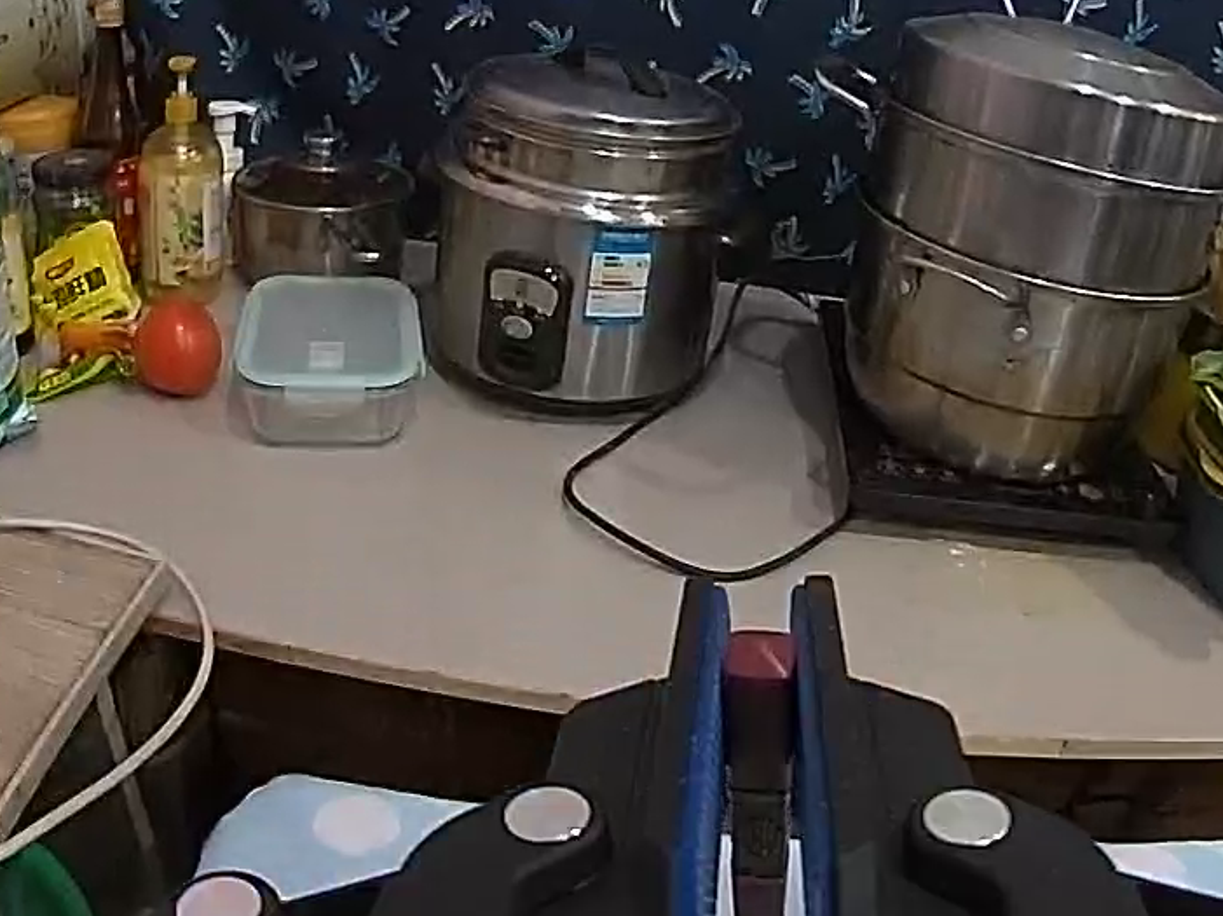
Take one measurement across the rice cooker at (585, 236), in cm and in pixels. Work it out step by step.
Physical span ~ 22.7 cm
Edge pixels: (440, 218), (717, 254)
Span in pixels = sqrt((717 - 440)**2 + (254 - 218)**2) = 279 px
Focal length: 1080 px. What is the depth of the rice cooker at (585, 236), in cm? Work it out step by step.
Depth = focal length * physical span / span in pixels = 1080 * 22.7 / 279 = 87.9 cm
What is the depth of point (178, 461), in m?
0.710
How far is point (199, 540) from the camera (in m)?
0.640
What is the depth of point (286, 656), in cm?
57.7
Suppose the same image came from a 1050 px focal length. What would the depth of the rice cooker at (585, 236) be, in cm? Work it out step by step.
Depth = focal length * physical span / span in pixels = 1050 * 22.7 / 279 = 85.4 cm
